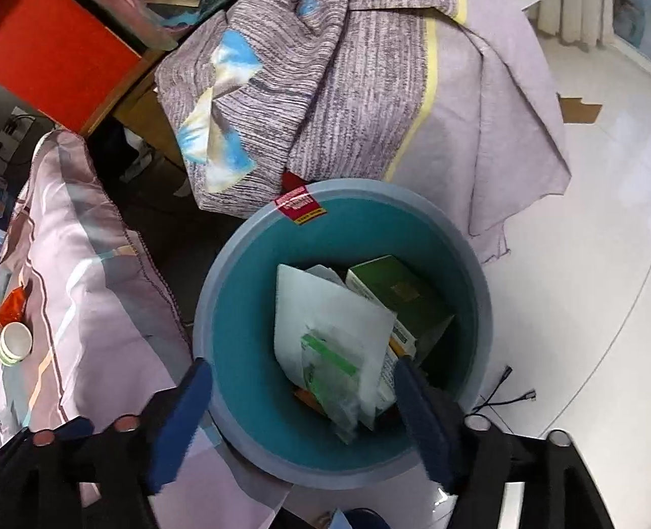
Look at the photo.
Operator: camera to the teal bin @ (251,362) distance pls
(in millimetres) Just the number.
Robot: 298
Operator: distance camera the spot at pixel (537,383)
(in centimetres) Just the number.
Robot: 47.7
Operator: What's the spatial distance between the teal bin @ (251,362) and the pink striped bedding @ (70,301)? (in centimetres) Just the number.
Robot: 21.3
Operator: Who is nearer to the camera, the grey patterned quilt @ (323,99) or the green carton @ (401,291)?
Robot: grey patterned quilt
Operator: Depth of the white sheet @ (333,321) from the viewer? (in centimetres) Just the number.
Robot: 26.6
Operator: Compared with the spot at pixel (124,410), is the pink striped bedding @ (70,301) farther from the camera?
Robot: Yep.
